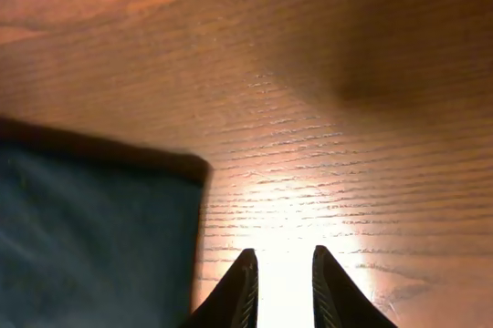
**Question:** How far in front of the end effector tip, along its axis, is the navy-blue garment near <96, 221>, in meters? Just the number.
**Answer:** 0.094

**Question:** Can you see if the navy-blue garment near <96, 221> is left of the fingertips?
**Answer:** Yes.

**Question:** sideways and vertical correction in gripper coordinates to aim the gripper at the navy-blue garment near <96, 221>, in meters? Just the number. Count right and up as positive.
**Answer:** [-0.129, -0.050]

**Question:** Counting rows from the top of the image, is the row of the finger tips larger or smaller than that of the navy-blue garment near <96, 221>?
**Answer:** Larger.

